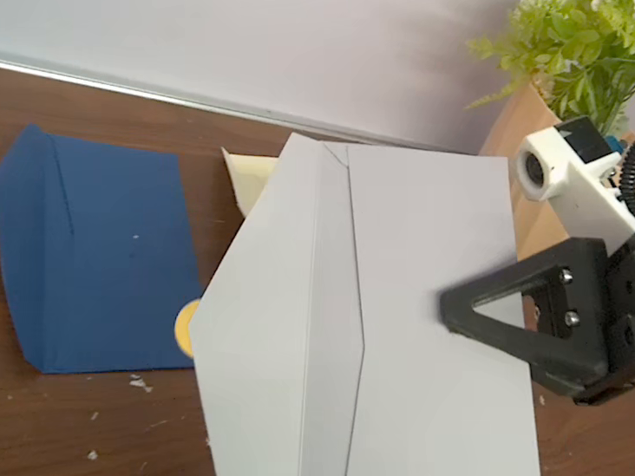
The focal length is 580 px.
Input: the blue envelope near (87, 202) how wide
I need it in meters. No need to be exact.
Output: approximately 0.14 metres
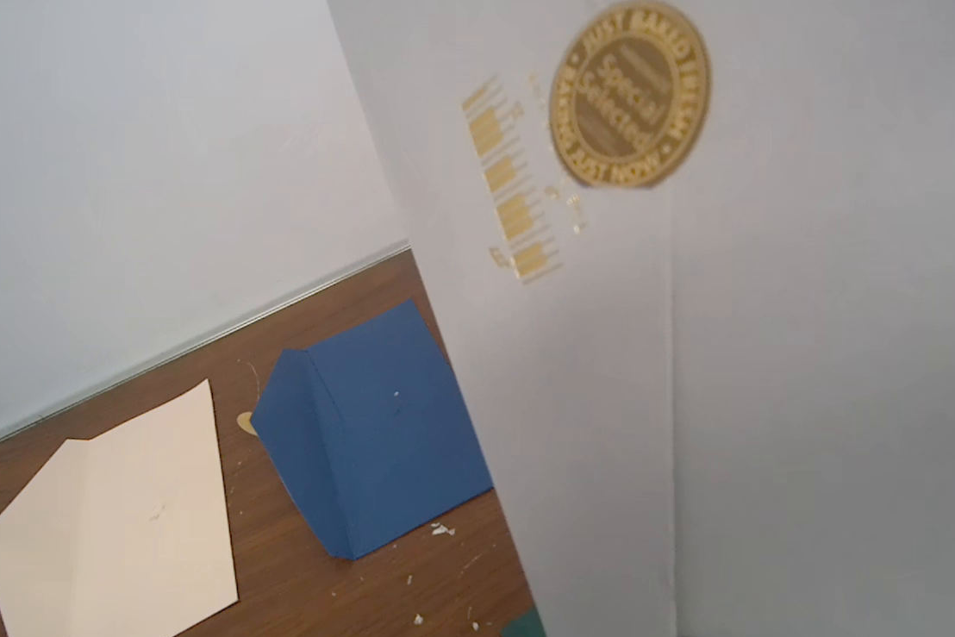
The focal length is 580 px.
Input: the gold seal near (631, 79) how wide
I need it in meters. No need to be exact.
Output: approximately 0.02 metres
